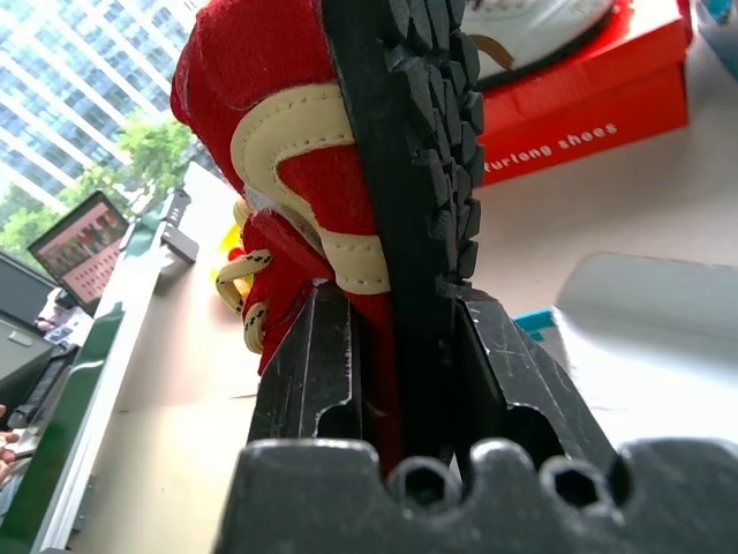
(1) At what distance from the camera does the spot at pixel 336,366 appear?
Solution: 6.3 cm
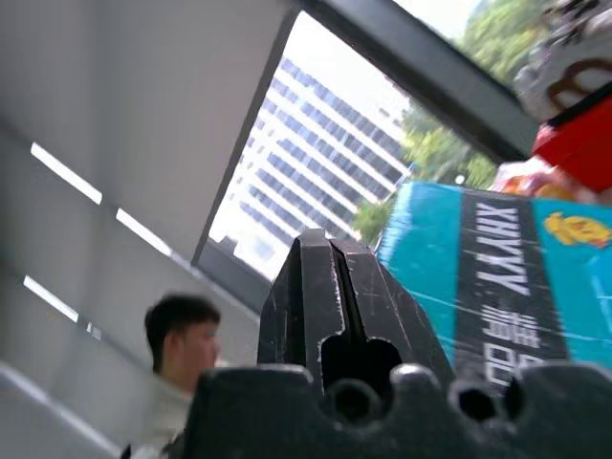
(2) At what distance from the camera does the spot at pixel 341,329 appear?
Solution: 6.2 cm
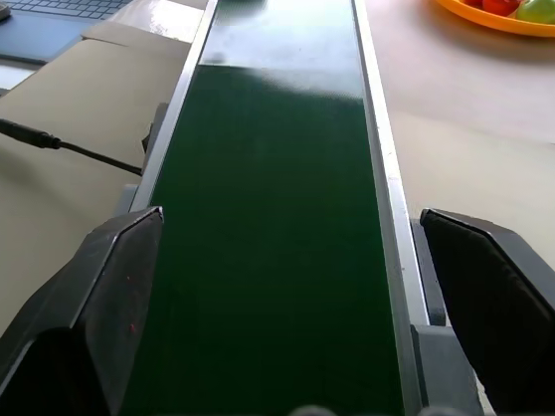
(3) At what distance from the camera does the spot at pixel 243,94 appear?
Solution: 16.0 cm
